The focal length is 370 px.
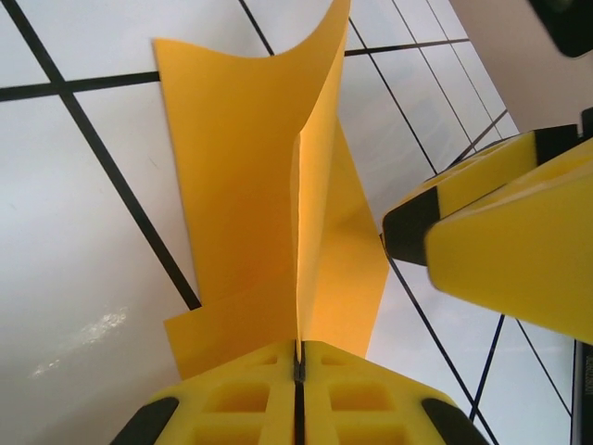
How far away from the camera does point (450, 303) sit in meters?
0.206

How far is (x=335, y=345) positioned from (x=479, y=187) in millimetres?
77

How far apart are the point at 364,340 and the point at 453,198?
0.220 ft

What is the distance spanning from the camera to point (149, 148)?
0.116 m

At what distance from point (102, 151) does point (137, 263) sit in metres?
0.035

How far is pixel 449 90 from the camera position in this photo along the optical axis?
33.5cm

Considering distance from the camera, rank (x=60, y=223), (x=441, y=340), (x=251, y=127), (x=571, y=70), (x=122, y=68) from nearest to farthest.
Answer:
1. (x=60, y=223)
2. (x=122, y=68)
3. (x=251, y=127)
4. (x=441, y=340)
5. (x=571, y=70)

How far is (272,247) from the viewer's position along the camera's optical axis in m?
0.134

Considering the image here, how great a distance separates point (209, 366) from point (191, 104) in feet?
0.294

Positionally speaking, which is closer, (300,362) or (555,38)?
(300,362)

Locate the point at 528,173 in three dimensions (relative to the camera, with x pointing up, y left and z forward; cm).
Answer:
(1.1, -5.1, 8.0)

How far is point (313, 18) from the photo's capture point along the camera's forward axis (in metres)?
0.214

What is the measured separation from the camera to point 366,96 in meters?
0.223

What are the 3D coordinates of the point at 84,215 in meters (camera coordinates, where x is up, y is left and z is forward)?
(0.002, 0.056, 0.097)

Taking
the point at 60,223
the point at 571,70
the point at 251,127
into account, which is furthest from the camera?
the point at 571,70

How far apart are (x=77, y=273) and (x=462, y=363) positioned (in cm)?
18.7

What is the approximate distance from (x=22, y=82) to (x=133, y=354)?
0.079m

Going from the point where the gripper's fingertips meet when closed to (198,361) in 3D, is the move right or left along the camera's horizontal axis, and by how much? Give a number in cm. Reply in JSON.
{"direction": "left", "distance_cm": 2.9}

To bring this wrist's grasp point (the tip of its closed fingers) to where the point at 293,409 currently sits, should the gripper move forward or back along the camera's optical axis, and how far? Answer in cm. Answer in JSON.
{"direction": "back", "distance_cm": 3.2}

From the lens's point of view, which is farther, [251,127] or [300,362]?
[251,127]

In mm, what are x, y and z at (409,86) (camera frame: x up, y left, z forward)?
(103, -85, 273)

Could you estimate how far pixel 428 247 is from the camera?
3.32 inches

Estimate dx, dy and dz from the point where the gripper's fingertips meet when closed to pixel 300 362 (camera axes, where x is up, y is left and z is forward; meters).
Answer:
(0.005, 0.000, -0.016)

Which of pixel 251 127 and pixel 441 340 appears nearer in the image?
pixel 251 127

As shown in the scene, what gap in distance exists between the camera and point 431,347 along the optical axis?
0.590 feet

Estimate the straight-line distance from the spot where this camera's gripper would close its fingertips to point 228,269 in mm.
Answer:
40

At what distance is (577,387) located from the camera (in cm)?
29.1
